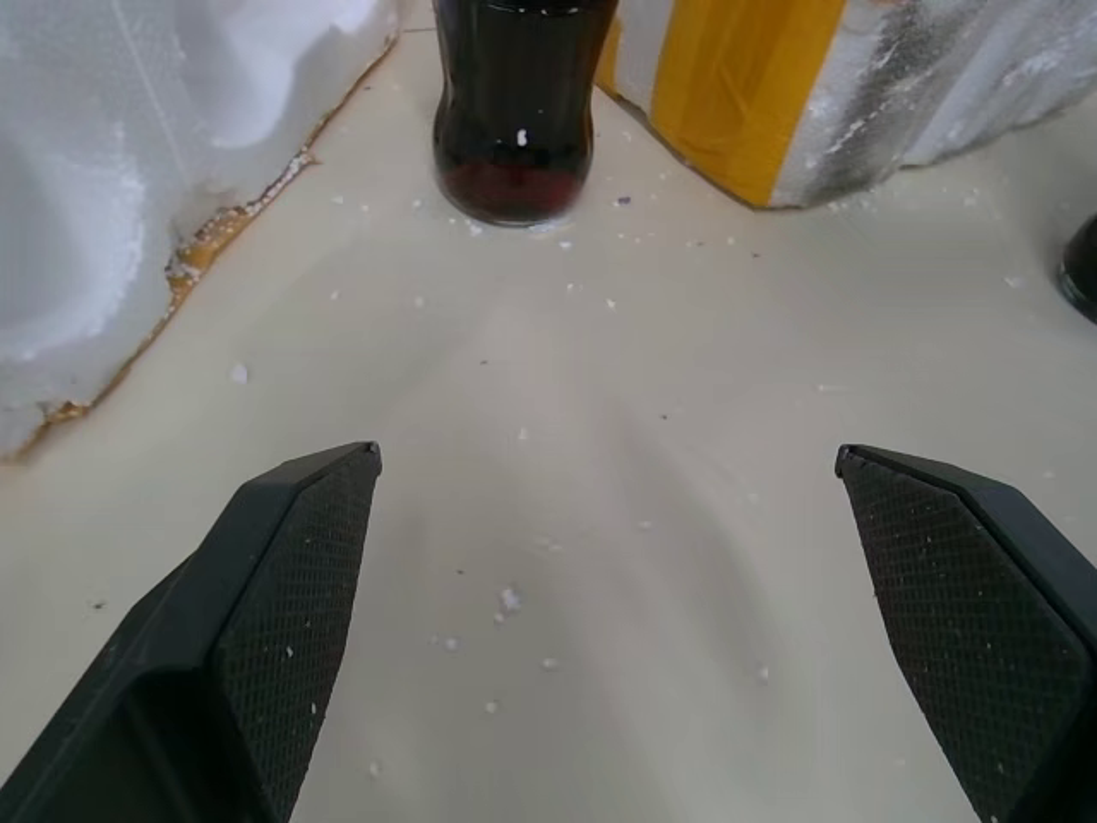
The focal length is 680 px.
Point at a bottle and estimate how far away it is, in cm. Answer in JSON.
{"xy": [520, 59], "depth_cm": 19.7}
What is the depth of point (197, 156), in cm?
20.4
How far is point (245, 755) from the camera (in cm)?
6.1
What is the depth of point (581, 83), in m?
0.211
